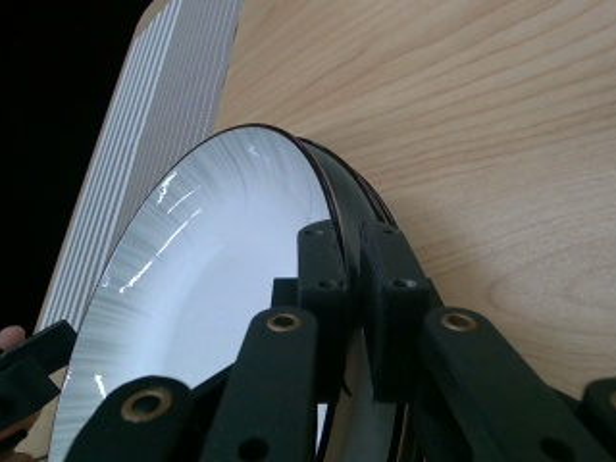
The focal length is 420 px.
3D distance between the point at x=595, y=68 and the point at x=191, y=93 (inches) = 12.4
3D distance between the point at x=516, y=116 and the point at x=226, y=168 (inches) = 4.7
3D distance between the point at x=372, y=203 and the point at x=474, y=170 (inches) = 1.6
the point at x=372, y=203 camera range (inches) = 5.3
